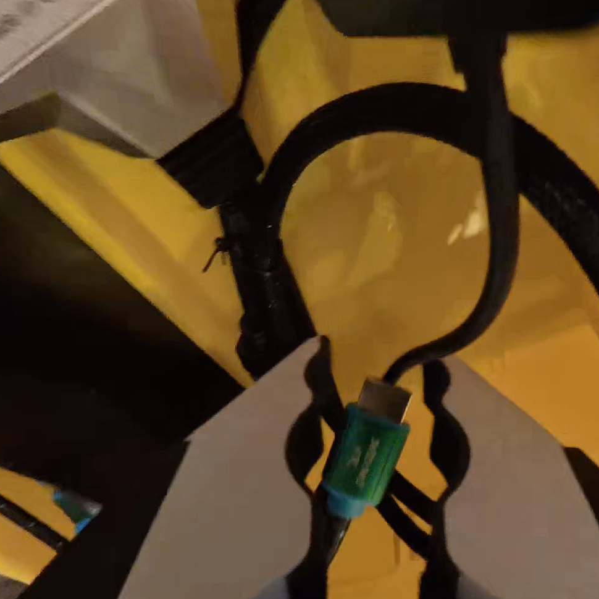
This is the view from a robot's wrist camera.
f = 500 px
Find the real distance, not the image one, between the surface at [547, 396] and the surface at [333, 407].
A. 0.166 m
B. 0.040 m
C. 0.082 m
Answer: C
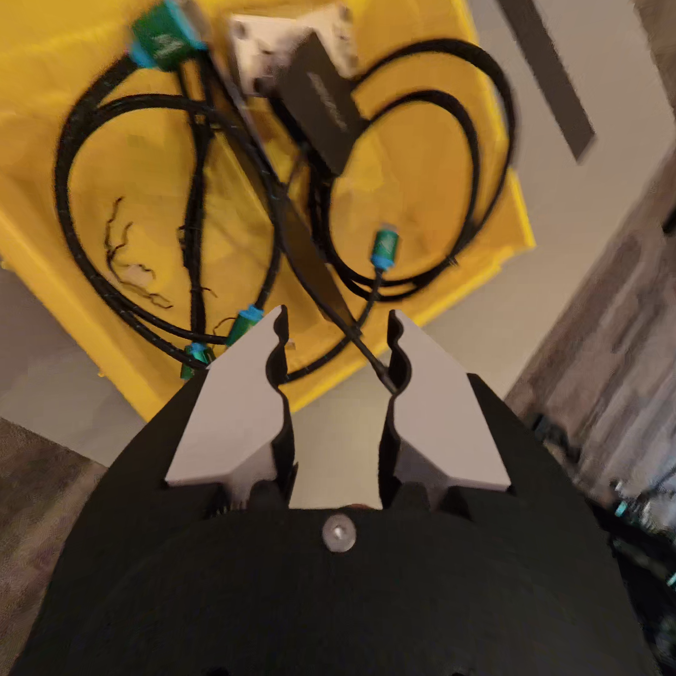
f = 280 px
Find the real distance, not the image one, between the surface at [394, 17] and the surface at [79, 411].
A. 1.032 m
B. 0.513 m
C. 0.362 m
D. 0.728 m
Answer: C
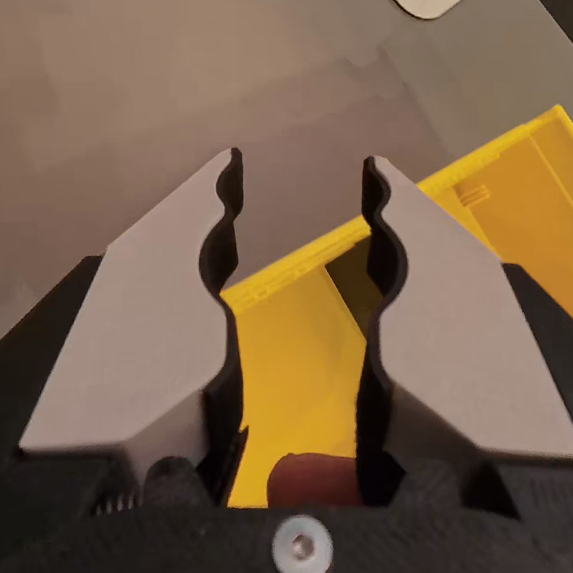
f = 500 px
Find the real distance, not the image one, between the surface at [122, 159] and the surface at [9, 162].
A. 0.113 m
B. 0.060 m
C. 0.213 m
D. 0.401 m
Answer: B
